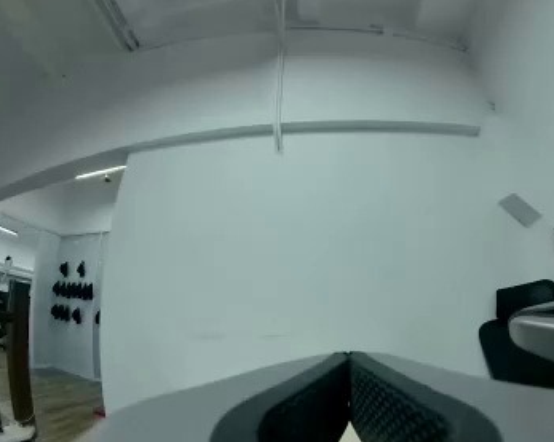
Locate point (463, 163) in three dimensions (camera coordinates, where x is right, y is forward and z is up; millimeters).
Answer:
(1048, 1095, 361)

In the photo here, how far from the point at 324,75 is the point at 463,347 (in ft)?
5.752

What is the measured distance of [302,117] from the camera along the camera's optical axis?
132.5 centimetres

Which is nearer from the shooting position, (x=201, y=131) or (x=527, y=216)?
(x=527, y=216)

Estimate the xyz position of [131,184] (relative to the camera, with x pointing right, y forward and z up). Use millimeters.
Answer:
(-912, 1492, 229)

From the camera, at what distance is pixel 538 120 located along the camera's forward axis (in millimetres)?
747

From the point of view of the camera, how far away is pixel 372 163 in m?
1.203

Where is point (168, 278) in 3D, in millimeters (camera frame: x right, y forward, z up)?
(-557, 1222, -280)

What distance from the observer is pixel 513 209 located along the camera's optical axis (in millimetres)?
897

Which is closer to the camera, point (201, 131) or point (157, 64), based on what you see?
point (201, 131)

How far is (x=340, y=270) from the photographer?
1047 millimetres

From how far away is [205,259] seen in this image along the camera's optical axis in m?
1.211

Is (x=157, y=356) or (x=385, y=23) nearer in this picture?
(x=157, y=356)

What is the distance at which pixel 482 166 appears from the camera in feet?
3.485

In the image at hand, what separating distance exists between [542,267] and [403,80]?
1.435 m

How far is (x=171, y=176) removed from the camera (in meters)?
1.439

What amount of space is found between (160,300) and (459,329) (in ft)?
4.771

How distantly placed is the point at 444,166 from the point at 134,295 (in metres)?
1.824

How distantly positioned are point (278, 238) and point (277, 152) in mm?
496

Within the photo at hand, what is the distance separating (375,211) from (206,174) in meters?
0.939

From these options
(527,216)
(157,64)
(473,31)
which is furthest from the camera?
(157,64)

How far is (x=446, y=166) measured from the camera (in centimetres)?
111.2

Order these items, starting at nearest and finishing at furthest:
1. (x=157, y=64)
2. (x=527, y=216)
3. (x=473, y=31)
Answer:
1. (x=527, y=216)
2. (x=473, y=31)
3. (x=157, y=64)
